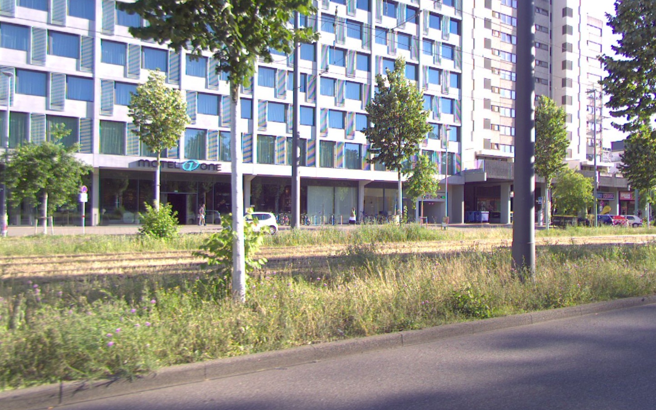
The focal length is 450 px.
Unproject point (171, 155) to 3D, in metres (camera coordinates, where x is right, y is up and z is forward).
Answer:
(-11.94, 3.65, 35.37)

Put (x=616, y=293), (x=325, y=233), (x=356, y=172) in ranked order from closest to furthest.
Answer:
(x=616, y=293), (x=325, y=233), (x=356, y=172)

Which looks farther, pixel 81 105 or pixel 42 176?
pixel 81 105

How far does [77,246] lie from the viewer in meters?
13.1

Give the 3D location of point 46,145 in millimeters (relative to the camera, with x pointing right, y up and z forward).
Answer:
(-15466, 3161, 25910)

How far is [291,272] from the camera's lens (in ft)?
25.6

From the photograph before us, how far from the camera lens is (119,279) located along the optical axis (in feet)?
23.5

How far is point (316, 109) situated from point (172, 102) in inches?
1011

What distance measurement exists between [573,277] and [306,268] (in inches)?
187

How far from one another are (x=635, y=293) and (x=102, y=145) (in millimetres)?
34730

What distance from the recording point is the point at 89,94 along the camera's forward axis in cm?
3338

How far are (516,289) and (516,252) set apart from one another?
3.46 feet

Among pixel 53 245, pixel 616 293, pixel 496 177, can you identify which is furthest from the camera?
pixel 496 177

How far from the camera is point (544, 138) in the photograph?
23.6m

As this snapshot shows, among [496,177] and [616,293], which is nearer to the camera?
[616,293]

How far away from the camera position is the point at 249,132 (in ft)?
125

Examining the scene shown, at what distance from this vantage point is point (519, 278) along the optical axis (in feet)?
24.1

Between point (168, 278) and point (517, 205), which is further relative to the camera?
point (517, 205)

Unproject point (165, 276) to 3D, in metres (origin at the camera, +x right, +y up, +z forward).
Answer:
(-2.52, -1.07, 7.19)

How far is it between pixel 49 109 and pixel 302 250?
90.9 feet

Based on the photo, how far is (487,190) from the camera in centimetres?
5772

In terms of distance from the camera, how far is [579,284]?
6400 mm

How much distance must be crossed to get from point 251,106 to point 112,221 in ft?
45.5
